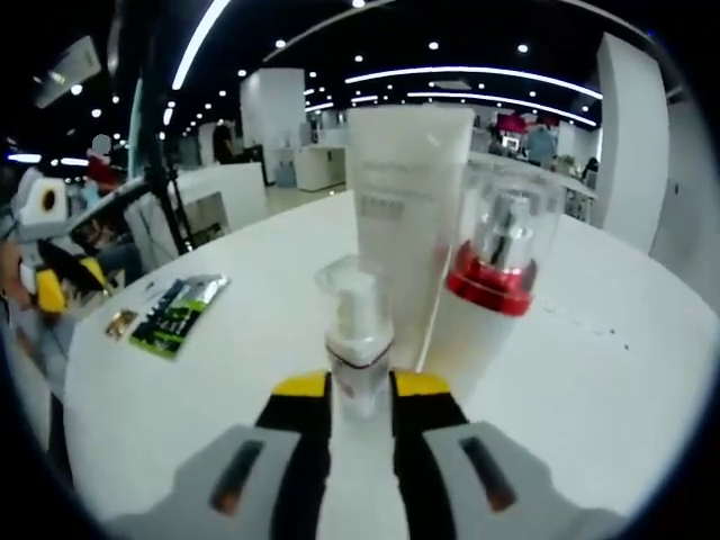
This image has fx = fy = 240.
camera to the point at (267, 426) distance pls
6.3 cm
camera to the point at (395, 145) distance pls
8.8 cm
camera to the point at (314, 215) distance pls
50.9 cm
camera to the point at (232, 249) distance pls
39.2 cm
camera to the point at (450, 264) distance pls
9.0 cm
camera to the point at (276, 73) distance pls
300.5 cm
